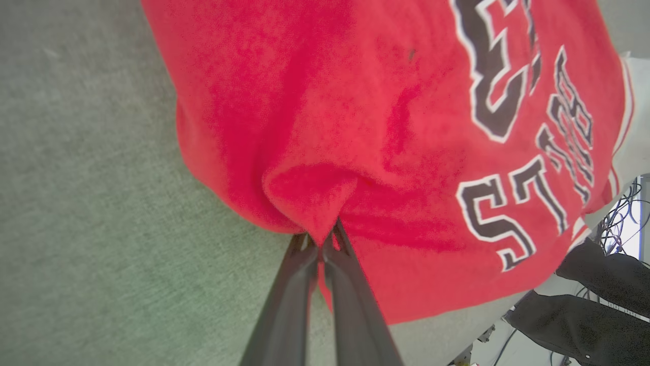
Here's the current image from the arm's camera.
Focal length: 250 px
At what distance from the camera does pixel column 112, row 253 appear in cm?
8.6 cm
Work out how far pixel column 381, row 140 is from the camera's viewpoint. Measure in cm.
9.8 cm
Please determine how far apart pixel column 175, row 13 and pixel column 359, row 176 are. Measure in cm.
7.9 cm
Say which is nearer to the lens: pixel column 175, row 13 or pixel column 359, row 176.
Pixel column 175, row 13
